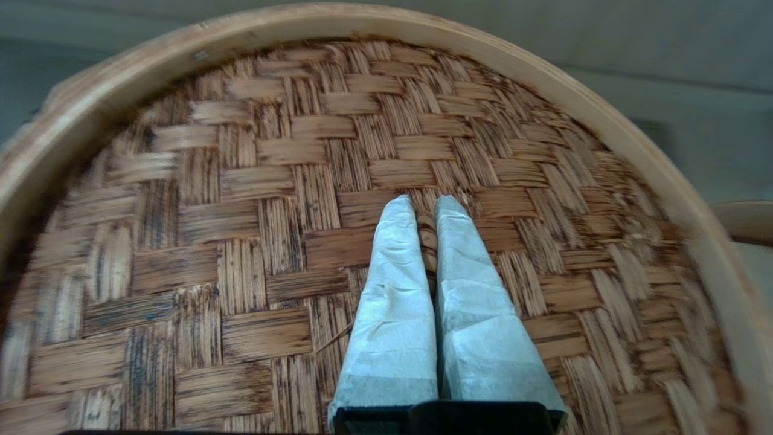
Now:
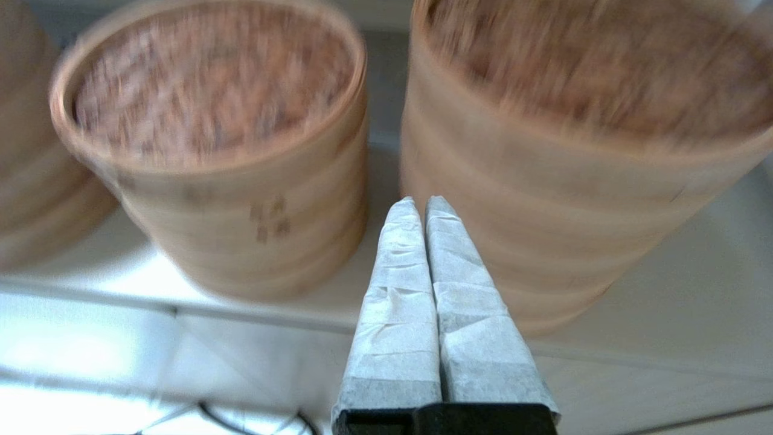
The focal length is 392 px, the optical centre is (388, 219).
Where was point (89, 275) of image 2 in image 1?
out of view
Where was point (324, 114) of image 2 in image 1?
out of view
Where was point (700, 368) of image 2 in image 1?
out of view
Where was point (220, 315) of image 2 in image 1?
out of view
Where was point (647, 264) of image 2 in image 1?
out of view
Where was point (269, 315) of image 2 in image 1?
out of view
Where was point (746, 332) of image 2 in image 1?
out of view
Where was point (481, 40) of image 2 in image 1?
out of view
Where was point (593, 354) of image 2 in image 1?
out of view
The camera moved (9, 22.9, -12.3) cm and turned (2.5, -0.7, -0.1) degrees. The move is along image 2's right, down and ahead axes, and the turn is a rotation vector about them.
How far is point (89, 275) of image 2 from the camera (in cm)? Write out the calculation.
In image 1: out of view, so can't triangulate
Depth by eye ~ 47.4 cm
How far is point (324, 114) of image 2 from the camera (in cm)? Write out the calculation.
In image 1: out of view, so can't triangulate
Depth by eye ~ 30.6 cm
